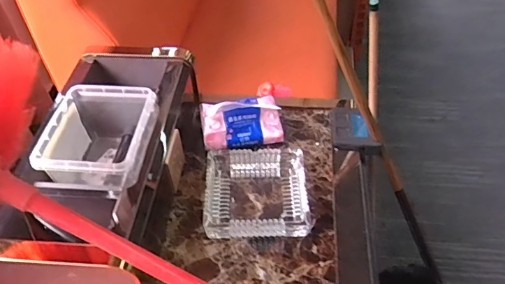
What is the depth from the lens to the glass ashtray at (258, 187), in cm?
72.0
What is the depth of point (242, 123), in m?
0.76
